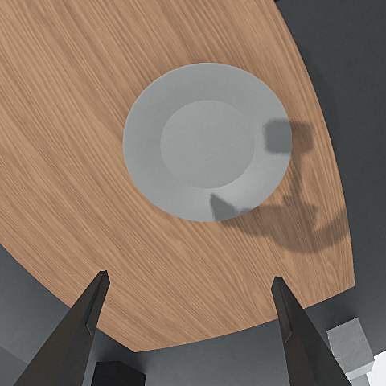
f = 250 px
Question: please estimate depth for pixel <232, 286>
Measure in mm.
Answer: 472 mm.

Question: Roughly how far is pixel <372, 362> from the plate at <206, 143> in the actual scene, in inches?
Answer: 97.0 in.

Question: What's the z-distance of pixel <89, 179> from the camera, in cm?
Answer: 35.4 cm.

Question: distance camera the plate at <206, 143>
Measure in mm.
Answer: 320 mm.

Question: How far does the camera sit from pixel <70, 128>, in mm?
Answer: 313 mm.

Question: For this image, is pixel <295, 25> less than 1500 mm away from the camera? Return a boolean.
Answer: True

